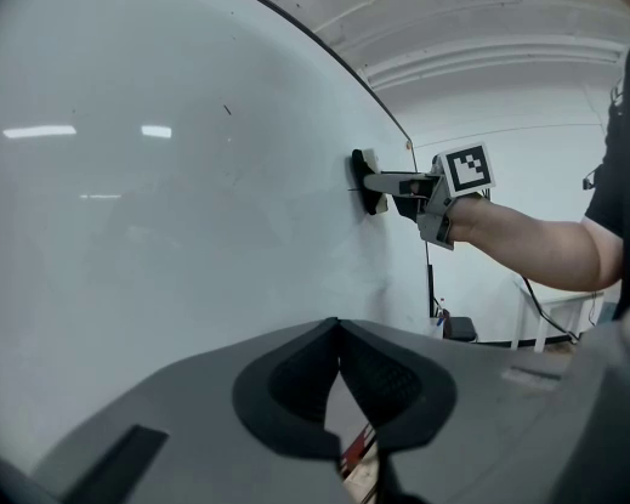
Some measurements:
The camera is separated from the surface at [403, 95] by 1546 millimetres.
The range from the camera to the surface at [261, 165] is 169 millimetres.
Between the surface at [465, 165] and the surface at [457, 226], the one that lies farther from the camera is the surface at [457, 226].
The camera sees the surface at [475, 284] at a depth of 1403 millimetres.
Seen from the camera, the surface at [172, 192] lies at a depth of 115 millimetres.
